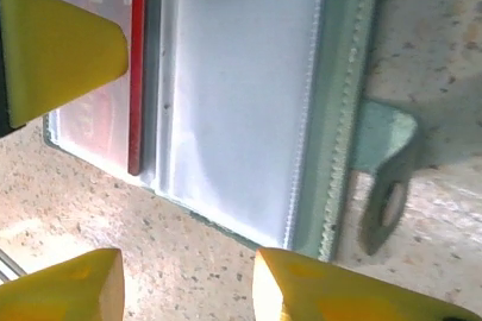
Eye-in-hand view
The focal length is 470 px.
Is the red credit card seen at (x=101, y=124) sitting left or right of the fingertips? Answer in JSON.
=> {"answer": "left"}
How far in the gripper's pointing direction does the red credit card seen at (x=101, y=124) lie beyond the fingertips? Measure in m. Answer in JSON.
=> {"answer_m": 0.108}
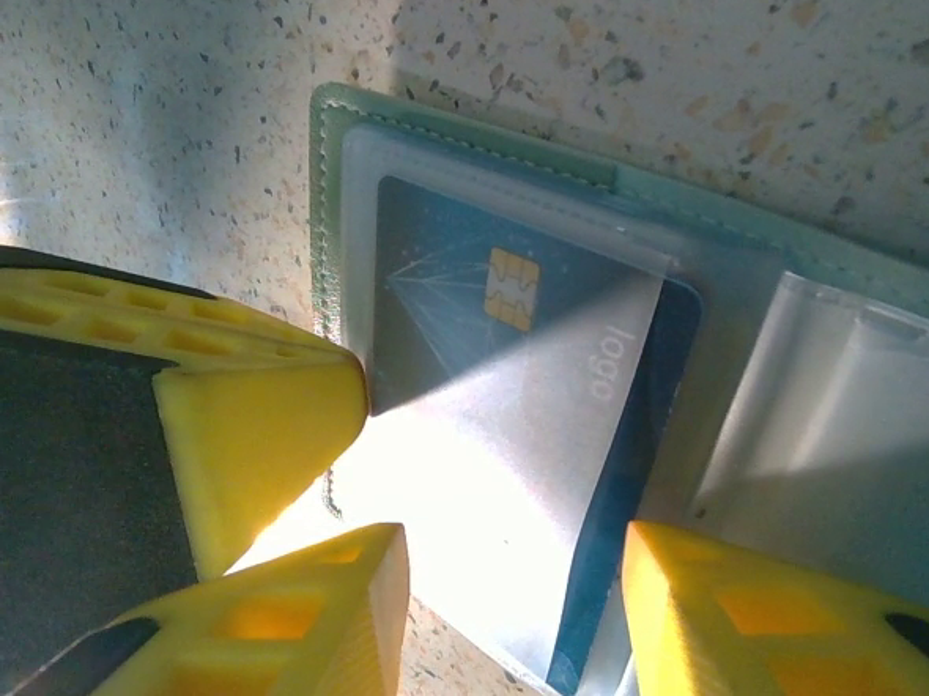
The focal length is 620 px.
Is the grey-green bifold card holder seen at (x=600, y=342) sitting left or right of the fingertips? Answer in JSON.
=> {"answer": "right"}
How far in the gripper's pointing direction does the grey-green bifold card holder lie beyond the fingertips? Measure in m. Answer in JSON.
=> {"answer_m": 0.007}
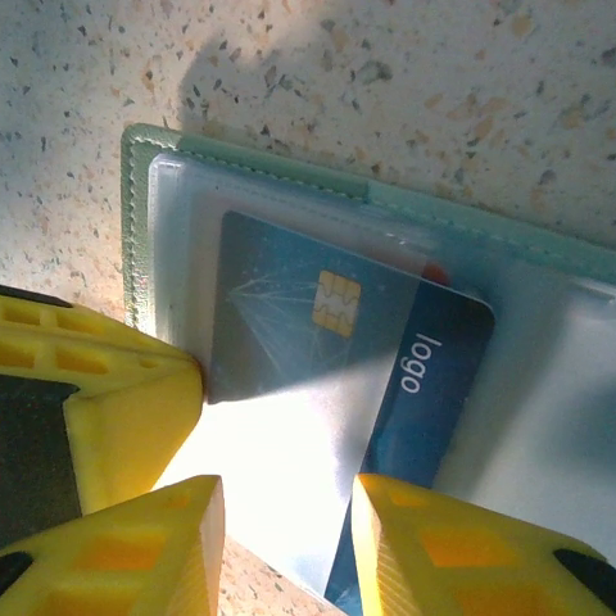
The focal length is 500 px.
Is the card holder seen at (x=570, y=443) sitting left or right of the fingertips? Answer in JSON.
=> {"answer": "right"}
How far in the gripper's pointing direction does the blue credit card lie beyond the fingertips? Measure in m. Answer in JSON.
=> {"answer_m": 0.020}
